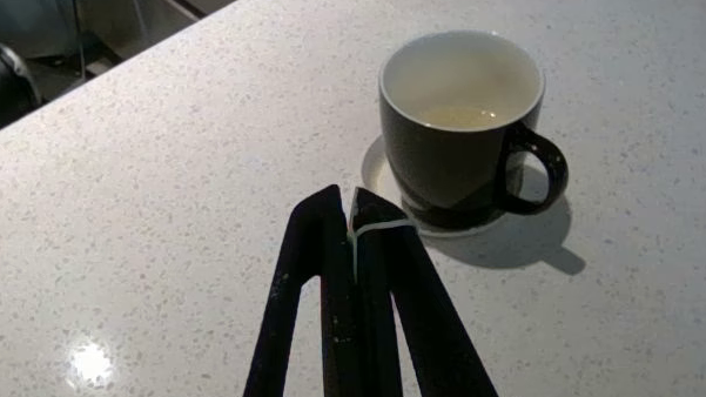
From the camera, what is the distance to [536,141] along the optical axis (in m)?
0.420

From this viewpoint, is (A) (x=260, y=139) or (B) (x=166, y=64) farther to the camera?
(B) (x=166, y=64)

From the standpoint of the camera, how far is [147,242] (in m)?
0.470

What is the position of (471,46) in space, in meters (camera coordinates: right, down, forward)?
(0.066, -0.086, 0.450)

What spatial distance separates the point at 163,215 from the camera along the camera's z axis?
485 millimetres

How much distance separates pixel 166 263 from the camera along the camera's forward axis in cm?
46.0

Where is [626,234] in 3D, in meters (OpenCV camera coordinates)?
(0.161, 0.022, 0.470)

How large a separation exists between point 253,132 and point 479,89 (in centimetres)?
17.1

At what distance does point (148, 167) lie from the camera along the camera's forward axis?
0.516 meters

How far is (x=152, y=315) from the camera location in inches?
17.15

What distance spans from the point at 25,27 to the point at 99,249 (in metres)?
1.493

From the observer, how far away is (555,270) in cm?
45.4

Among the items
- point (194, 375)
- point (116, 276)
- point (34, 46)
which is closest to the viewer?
point (194, 375)

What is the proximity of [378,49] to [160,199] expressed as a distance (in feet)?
0.675

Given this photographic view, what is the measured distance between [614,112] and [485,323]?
0.195 m

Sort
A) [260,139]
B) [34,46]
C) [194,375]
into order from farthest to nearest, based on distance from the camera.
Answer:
[34,46] → [260,139] → [194,375]

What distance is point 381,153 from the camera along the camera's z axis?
51.6 centimetres

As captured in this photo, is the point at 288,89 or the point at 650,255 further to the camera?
the point at 288,89

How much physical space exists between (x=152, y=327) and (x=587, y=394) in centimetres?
24.0

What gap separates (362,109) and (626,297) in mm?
216

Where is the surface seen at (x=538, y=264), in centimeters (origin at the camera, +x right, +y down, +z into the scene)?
(10.7, 3.9, 45.7)

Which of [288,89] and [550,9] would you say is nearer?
[288,89]

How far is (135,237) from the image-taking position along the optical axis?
473 millimetres
